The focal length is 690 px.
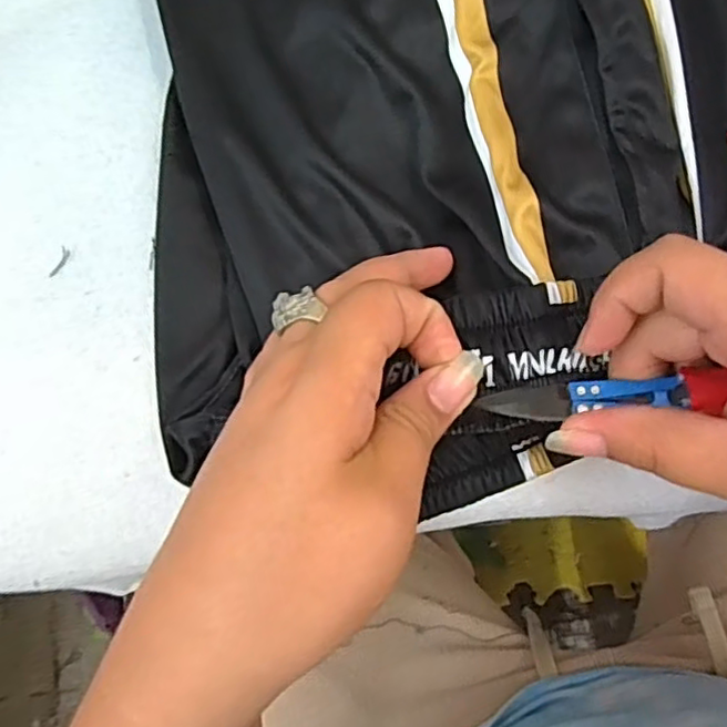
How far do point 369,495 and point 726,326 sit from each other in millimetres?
112

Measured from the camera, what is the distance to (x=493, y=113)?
0.271m

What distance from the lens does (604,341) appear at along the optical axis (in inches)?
8.50

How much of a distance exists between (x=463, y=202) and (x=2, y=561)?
235 mm

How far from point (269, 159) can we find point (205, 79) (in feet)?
0.157

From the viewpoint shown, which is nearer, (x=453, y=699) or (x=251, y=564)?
(x=251, y=564)

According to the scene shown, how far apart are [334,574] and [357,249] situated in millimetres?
137

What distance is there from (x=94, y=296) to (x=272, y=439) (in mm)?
153

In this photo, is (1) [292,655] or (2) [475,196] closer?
(1) [292,655]

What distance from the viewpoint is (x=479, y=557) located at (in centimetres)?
97.6

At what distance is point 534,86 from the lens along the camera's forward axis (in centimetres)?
27.4

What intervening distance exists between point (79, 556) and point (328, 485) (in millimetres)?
165

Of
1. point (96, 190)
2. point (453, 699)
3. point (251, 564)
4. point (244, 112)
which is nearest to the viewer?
point (251, 564)

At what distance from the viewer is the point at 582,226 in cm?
25.8

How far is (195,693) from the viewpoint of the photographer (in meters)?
0.184

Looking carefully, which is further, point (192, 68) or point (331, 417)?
point (192, 68)

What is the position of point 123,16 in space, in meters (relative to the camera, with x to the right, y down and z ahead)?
(-0.114, -0.169, 0.336)

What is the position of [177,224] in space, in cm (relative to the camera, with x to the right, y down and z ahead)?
(-7.6, -6.0, 29.9)

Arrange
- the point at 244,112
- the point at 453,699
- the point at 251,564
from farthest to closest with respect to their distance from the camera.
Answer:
the point at 453,699 → the point at 244,112 → the point at 251,564

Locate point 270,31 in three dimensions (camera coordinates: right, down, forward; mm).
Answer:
(-39, -142, 289)

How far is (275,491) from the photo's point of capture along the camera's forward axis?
0.611ft

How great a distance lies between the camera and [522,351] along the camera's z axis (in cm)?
24.0

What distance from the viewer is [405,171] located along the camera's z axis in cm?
29.0
